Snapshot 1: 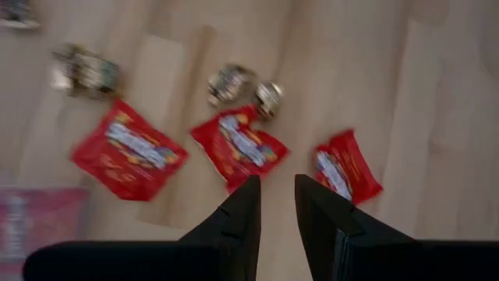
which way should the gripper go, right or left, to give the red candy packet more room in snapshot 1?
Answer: right
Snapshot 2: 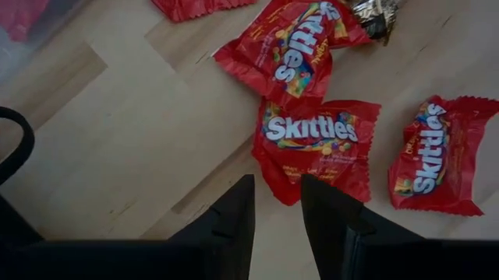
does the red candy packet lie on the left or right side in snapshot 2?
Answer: right
